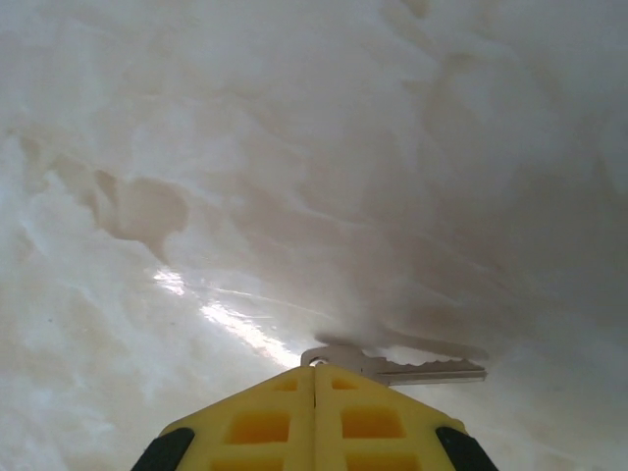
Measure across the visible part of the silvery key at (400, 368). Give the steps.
Physical span ≈ 5.6 cm
Edge pixels: (301, 356), (483, 379)
Apparent span = √((483 - 301)² + (379 - 356)²) = 183 px
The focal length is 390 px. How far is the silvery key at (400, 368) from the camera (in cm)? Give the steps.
Distance from the camera = focal length × physical span / apparent span = 390 × 5.6 / 183 = 11.9 cm
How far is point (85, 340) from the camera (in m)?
0.151
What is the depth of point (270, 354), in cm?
13.0
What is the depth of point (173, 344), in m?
0.140
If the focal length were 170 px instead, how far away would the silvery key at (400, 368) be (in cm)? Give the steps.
Distance from the camera = focal length × physical span / apparent span = 170 × 5.6 / 183 = 5.2 cm
